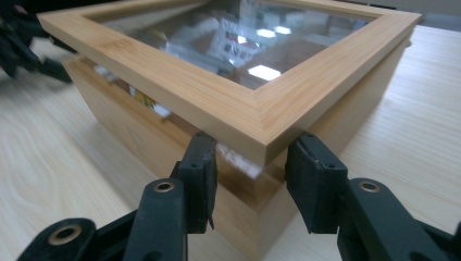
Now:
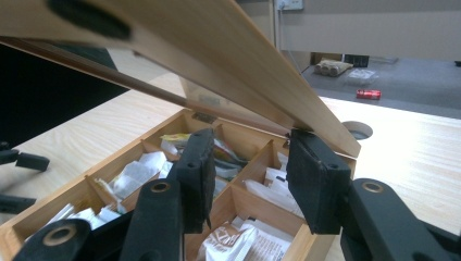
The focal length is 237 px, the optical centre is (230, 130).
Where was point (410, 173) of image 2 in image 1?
[447, 74]
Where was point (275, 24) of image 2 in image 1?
out of view
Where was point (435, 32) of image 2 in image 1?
out of view
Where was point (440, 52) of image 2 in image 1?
out of view
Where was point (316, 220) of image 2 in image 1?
on the gripper
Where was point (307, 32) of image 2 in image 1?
out of view
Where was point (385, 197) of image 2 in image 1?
on the gripper
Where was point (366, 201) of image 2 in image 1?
on the gripper
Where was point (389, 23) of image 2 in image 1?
out of view
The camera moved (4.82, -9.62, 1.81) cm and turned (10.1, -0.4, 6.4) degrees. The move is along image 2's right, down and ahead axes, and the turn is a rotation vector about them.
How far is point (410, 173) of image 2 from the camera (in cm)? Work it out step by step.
Match in image 1: (447, 74)
Lens distortion: small
With the camera's turn undone = (447, 74) rotated by (-10.1, 0.4, -6.4) degrees = (438, 93)
Shift in y = 93 - 173 = -80 px
Pixels from centre = 93 - 130 = -37 px
Depth = (focal length · move down - pixels from centre · move ahead) / shift = (237 · (-9.62) - (-37) · 1.81) / (-80) = (-2279.94 - (-66.97)) / (-80) = -2212.97 / (-80) = 27.7 cm
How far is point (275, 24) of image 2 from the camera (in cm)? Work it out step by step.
Match in image 1: out of view, so can't triangulate
Depth ≈ 150.8 cm
